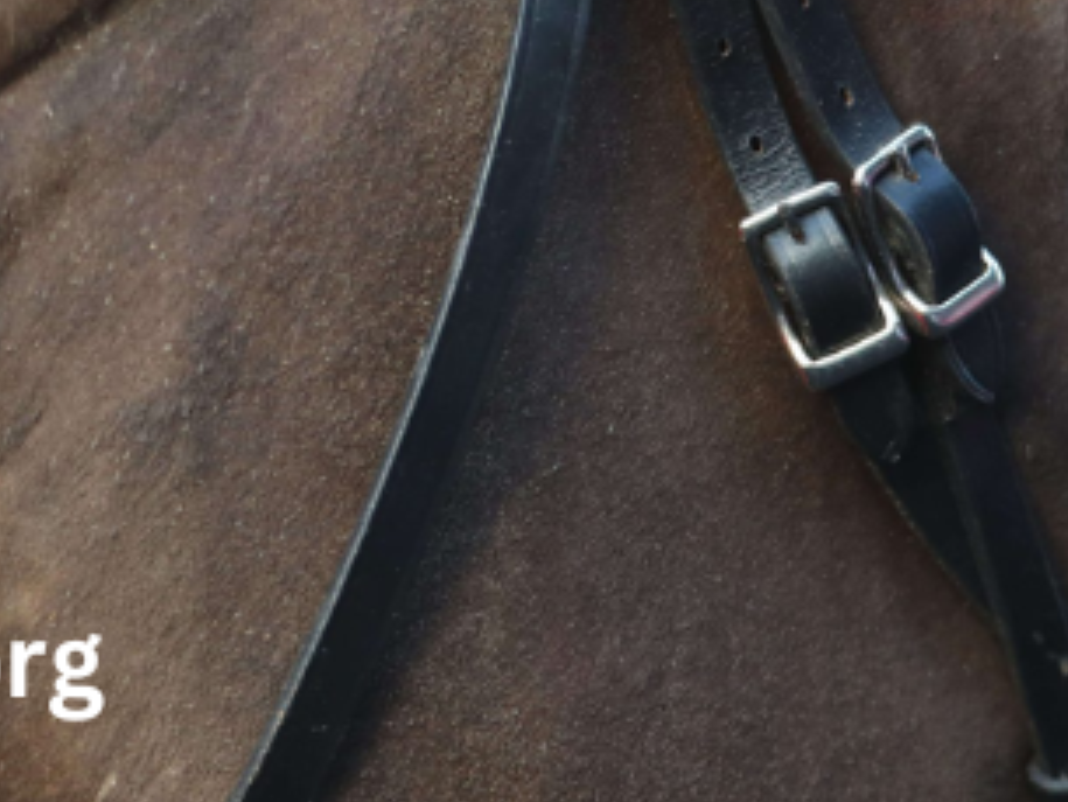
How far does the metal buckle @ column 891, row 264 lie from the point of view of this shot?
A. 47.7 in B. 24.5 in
B

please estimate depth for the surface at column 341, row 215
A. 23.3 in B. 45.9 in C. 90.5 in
A

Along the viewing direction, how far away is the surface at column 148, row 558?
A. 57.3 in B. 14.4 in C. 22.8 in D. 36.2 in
C

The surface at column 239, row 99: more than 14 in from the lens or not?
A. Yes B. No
A

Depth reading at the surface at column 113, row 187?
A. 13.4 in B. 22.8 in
B

